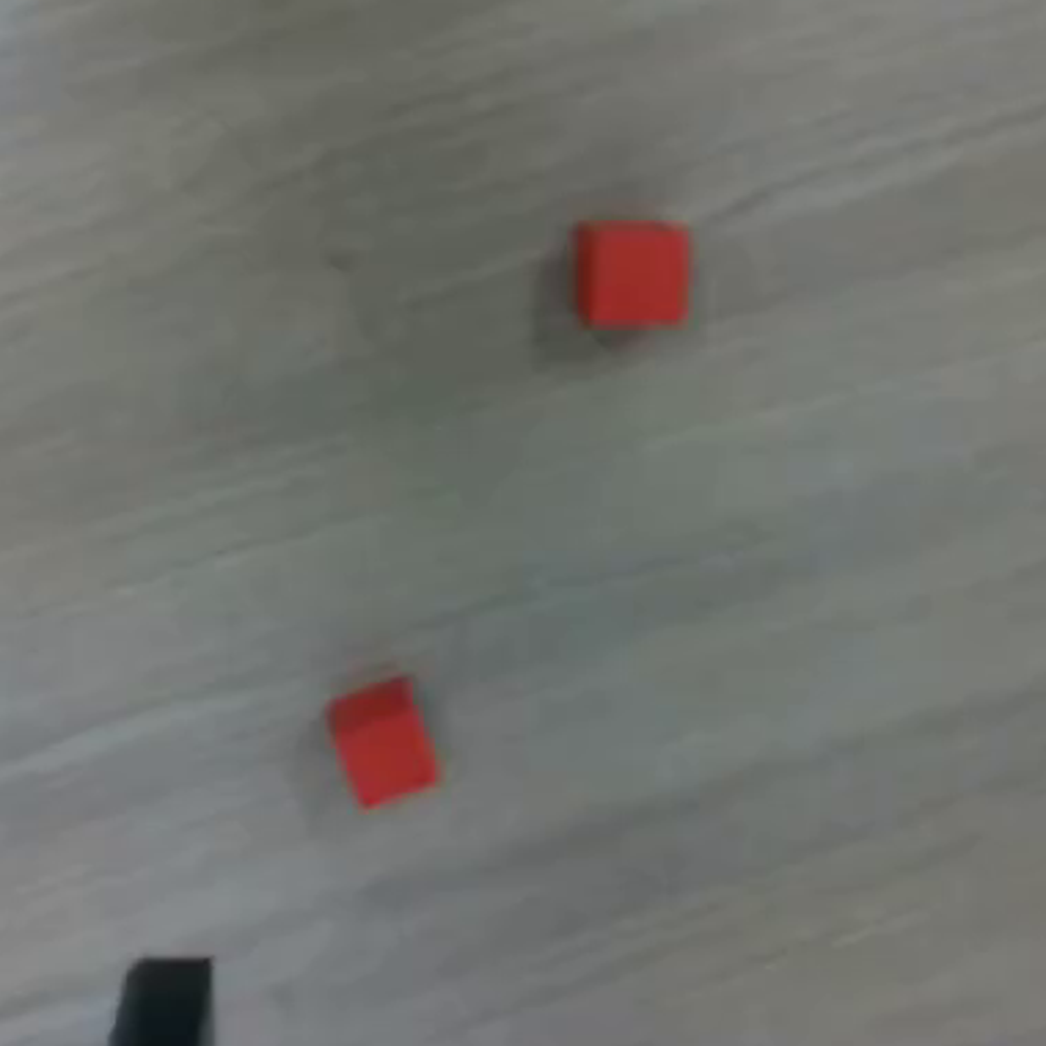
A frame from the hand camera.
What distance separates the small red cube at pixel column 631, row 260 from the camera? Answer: 45 cm
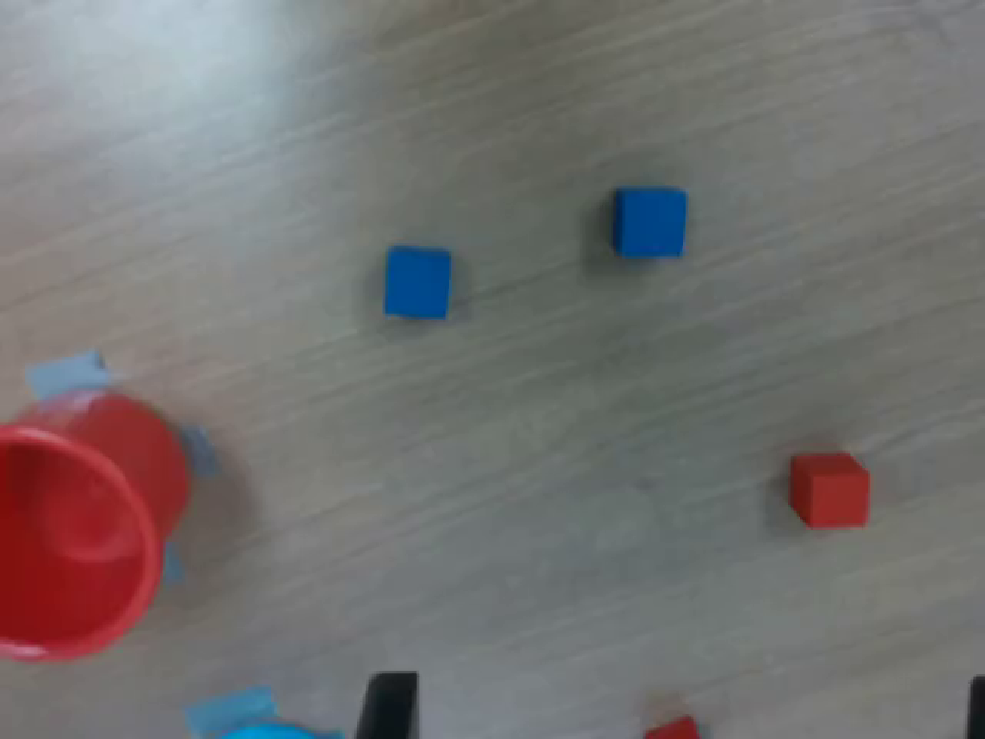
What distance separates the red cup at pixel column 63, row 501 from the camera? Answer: 42 cm
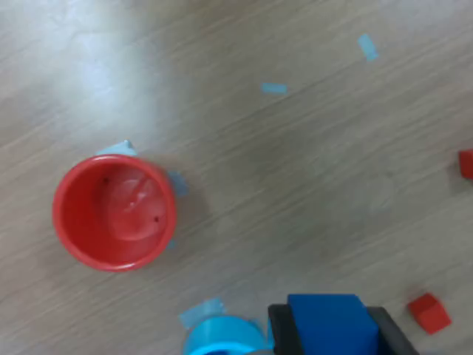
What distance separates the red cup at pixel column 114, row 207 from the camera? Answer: 42 cm
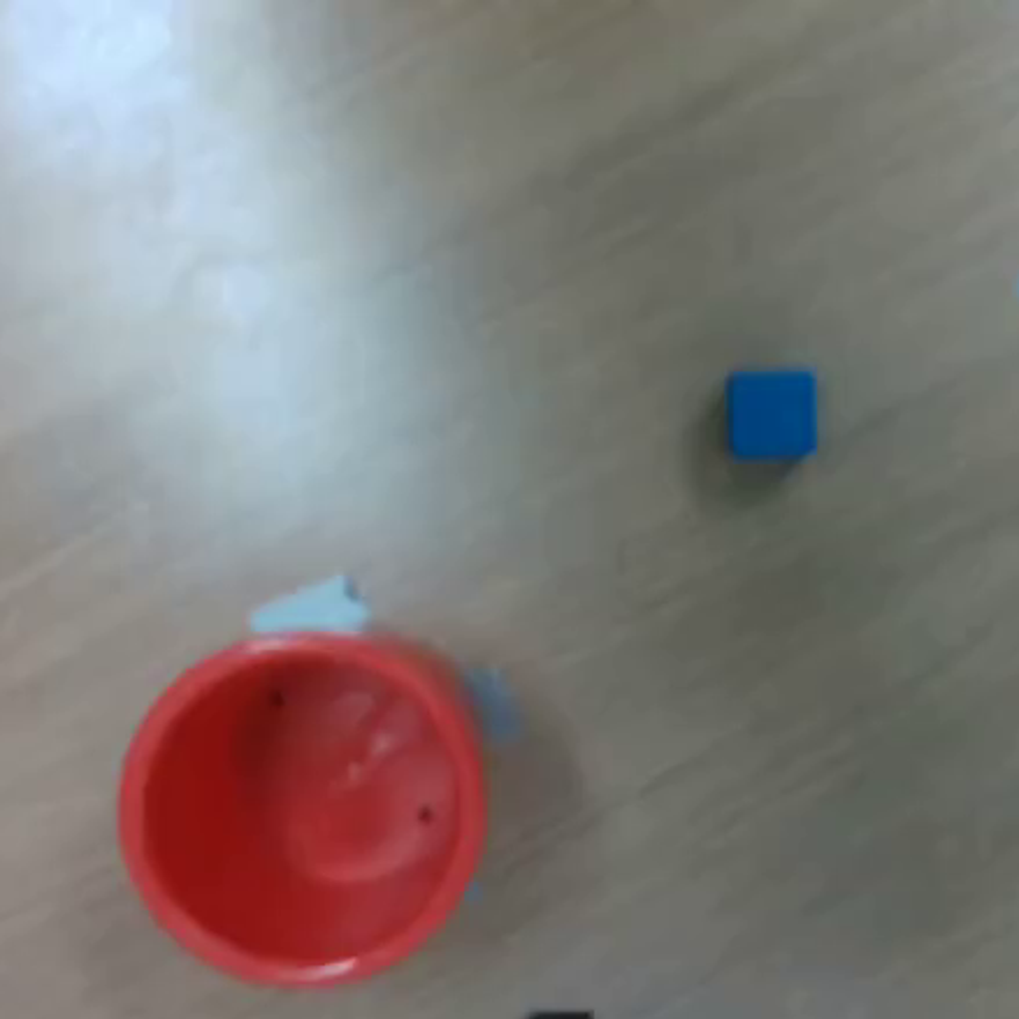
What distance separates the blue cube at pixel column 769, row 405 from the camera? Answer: 42 cm
